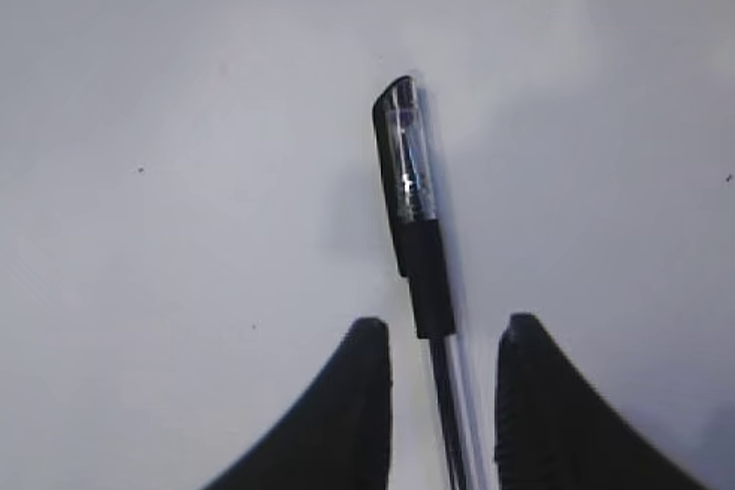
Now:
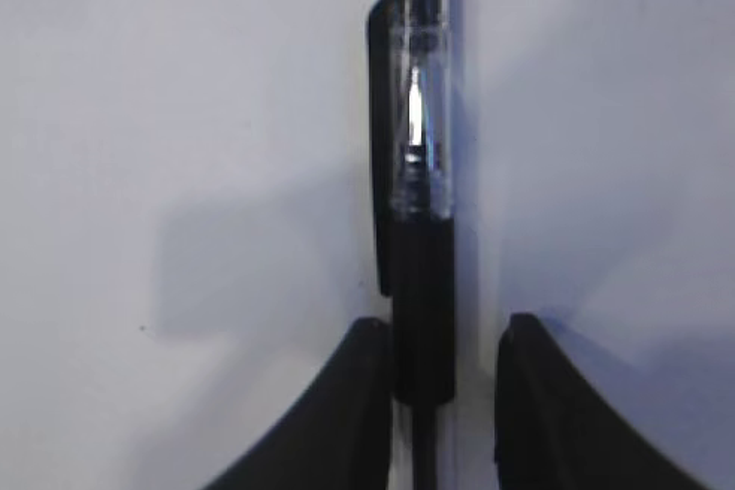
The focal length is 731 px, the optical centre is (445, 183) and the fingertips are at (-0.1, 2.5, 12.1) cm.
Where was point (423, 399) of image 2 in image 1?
[434, 334]
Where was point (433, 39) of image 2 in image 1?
[410, 115]
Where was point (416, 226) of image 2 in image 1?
[415, 225]
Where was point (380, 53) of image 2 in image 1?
[381, 128]
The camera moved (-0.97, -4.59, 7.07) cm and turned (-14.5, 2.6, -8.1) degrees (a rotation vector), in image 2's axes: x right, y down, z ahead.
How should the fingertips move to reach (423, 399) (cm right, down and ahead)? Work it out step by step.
Match in image 1: (434, 334)
Lens distortion: small
With the camera's turn undone = (434, 334) rotated by (14.5, -2.6, 8.1) degrees = (393, 142)
Parallax in y = 142 - 399 = -257 px
Pixels from centre = 142 - 183 = -41 px
Depth = (focal length · move down - pixels from centre · move ahead) / parallax = (731 · (-4.59) - (-41) · 7.07) / (-257) = (-3355.29 - (-289.87)) / (-257) = -3065.42 / (-257) = 11.9 cm
Right of the camera = (x - centre x) · depth / focal length = (423 - 445) · 11.9 / 731 = -0.4 cm
Down from the camera = (y - centre y) · depth / focal length = (399 - 183) · 11.9 / 731 = 3.5 cm
Offset = (right, down, depth) - fingertips = (-0.4, 3.5, 11.9) - (-0.1, 2.5, 12.1) = (-0.3, 1.0, -0.2) cm
If I closed now, would that point be between the fingertips? yes
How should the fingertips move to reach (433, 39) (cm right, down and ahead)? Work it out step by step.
Match in image 1: (410, 115)
Lens distortion: small
With the camera's turn undone = (410, 115) rotated by (14.5, -2.6, 8.1) degrees = (398, -87)
Parallax in y = -87 - 39 = -126 px
Pixels from centre = -87 - 183 = -270 px
Depth = (focal length · move down - pixels from centre · move ahead) / parallax = (731 · (-4.59) - (-270) · 7.07) / (-126) = (-3355.29 - (-1908.9)) / (-126) = -1446.39 / (-126) = 11.5 cm
Right of the camera = (x - centre x) · depth / focal length = (433 - 445) · 11.5 / 731 = -0.2 cm
Down from the camera = (y - centre y) · depth / focal length = (39 - 183) · 11.5 / 731 = -2.3 cm
Offset = (right, down, depth) - fingertips = (-0.2, -2.3, 11.5) - (-0.1, 2.5, 12.1) = (-0.1, -4.8, -0.6) cm
If I closed now, would that point be between the fingertips? no
